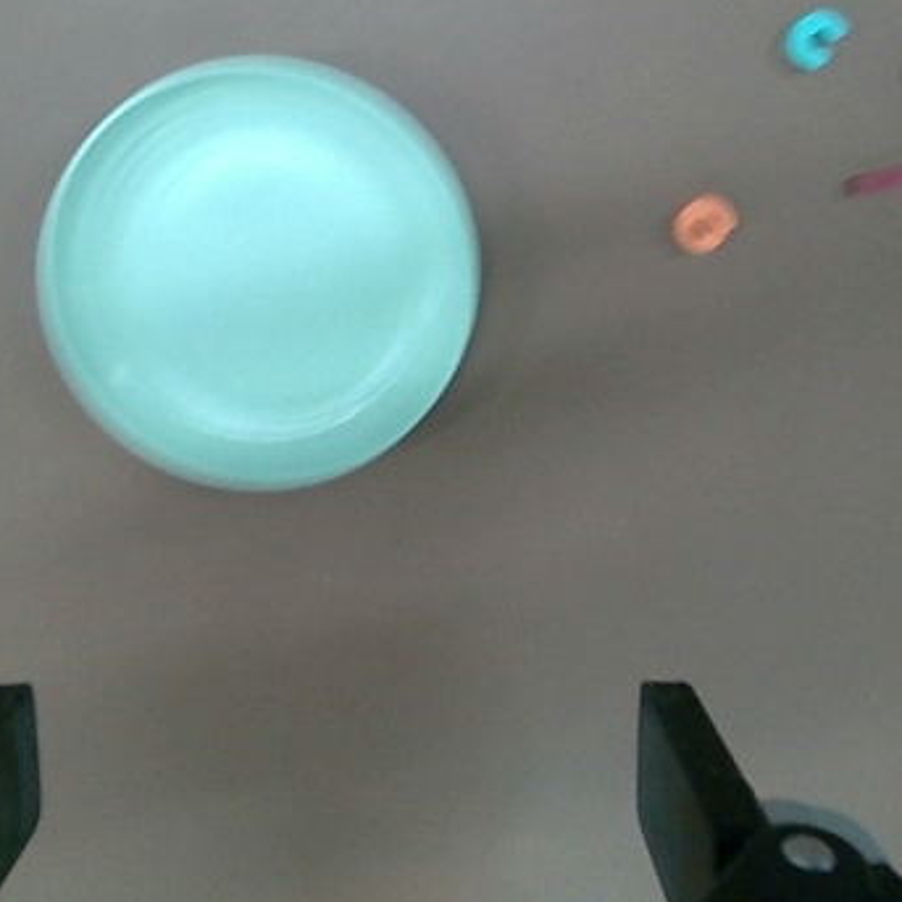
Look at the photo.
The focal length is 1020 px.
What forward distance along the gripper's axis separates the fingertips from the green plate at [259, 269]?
32.3 cm
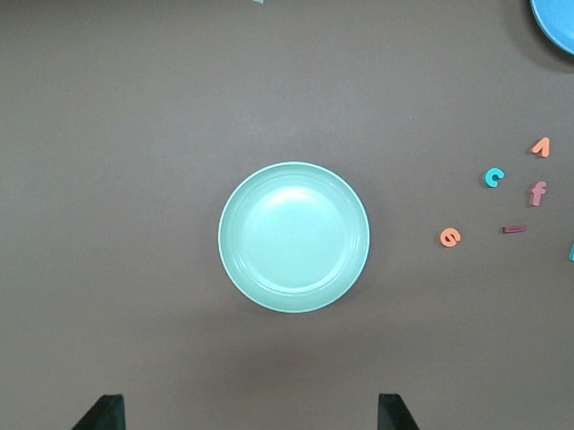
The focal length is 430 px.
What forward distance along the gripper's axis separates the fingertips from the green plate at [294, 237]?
41.7 cm
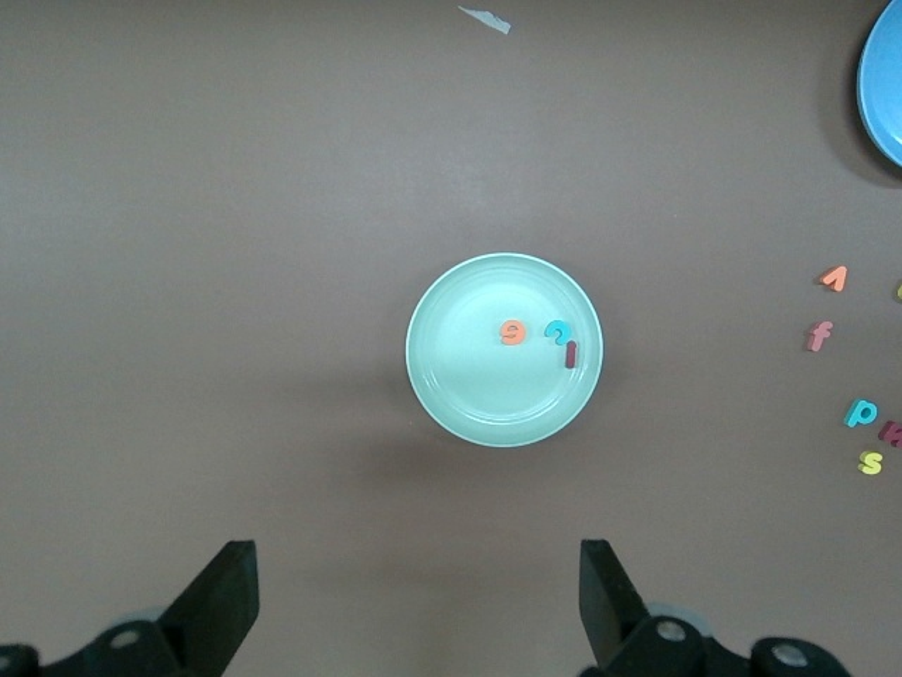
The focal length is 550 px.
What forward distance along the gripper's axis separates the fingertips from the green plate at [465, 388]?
40.6 cm
